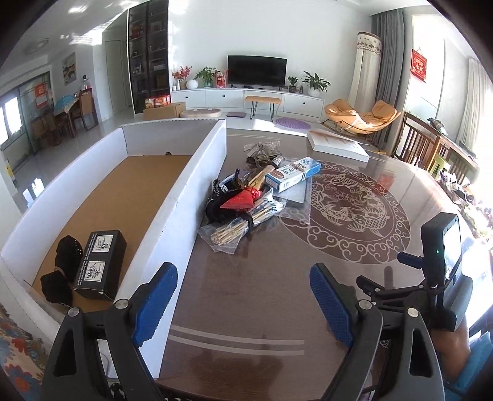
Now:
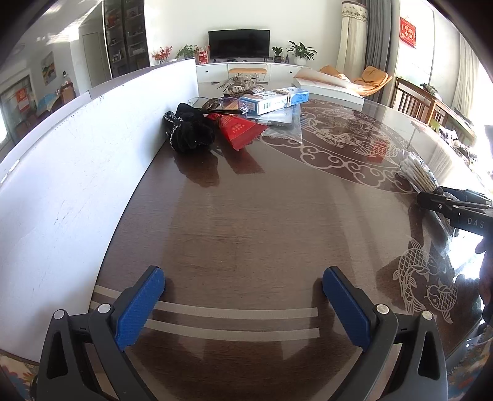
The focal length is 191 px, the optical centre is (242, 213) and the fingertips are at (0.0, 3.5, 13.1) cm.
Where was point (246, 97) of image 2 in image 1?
[271, 175]
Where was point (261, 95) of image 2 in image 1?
[282, 171]
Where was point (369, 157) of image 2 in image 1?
[359, 233]
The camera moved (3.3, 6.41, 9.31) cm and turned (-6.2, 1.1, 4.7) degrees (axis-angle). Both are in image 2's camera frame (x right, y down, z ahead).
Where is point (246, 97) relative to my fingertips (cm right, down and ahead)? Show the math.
In image 1: (271, 175)
Lens distortion: too large to triangulate
Depth by eye: about 25.4 cm
Right of the camera: about 0.7 cm
Down from the camera: about -17.7 cm
Offset = (right, down, depth) - fingertips = (0.7, -17.7, 25.4) - (0.0, 3.5, 13.1) = (0.7, -21.2, 12.3) cm
Between the fingers? no
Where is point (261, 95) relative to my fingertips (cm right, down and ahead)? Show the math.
In image 1: (282, 171)
Lens distortion: too large to triangulate
Depth by eye: about 26.6 cm
Right of the camera: about 3.2 cm
Down from the camera: about -19.2 cm
Offset = (right, down, depth) - fingertips = (3.2, -19.2, 26.6) - (0.0, 3.5, 13.1) = (3.2, -22.7, 13.5) cm
Between the fingers? no
